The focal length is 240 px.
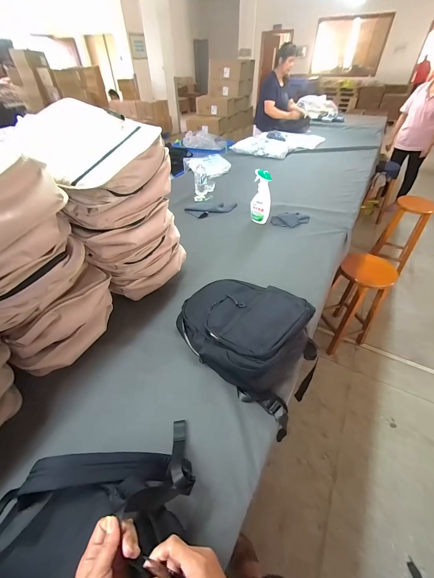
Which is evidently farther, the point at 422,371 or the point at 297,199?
the point at 297,199

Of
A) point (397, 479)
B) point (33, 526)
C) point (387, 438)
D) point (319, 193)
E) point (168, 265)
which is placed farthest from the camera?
point (319, 193)

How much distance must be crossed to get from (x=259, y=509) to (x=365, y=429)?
689mm

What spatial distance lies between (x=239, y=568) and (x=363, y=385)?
1.093m

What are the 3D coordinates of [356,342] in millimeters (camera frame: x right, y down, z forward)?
(992, 380, 1694)

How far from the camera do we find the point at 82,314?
2.241ft

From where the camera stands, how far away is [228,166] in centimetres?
198.3

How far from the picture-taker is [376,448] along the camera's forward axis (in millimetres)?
1233

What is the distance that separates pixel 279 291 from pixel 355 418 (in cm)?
106.9

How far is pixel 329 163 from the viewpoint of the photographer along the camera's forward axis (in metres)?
2.135

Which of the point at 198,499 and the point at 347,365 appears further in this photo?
the point at 347,365

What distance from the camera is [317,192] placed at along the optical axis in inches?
90.54

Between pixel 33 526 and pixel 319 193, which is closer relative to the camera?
pixel 33 526

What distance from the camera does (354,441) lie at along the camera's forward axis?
126.0 cm

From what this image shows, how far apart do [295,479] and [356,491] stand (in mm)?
279

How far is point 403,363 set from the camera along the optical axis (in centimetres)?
157.8

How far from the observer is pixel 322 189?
7.430 feet

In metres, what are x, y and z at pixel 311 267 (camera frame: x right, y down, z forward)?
(0.349, -0.079, 0.885)

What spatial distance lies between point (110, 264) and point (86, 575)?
0.604 meters

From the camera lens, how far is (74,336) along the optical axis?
69.5 cm

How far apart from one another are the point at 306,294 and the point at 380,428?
1028mm

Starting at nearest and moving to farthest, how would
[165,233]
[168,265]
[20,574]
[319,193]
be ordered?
1. [20,574]
2. [165,233]
3. [168,265]
4. [319,193]

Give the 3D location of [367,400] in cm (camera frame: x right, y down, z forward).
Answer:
(88.3, 65.9, 140.7)
